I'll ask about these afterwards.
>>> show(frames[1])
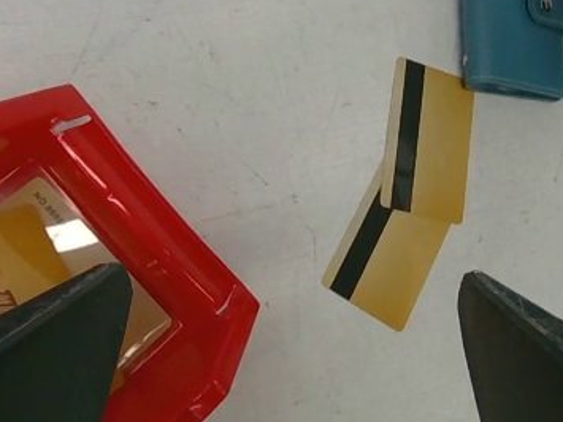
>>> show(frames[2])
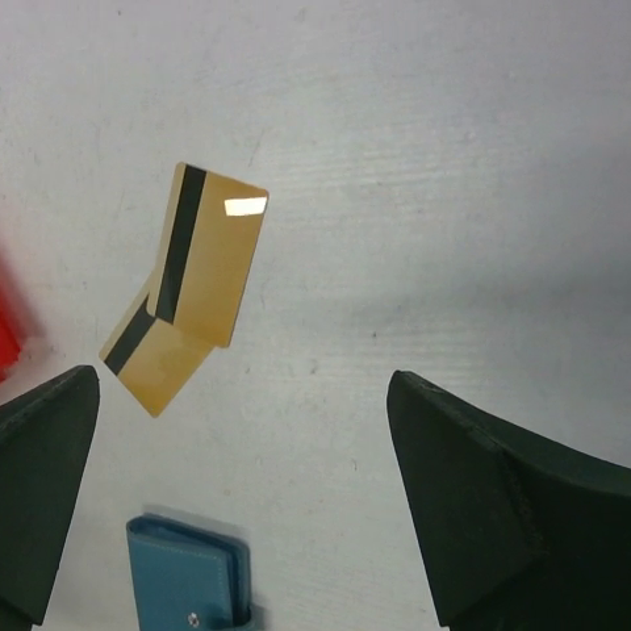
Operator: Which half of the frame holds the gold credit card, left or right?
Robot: left
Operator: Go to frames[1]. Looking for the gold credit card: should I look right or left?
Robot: right
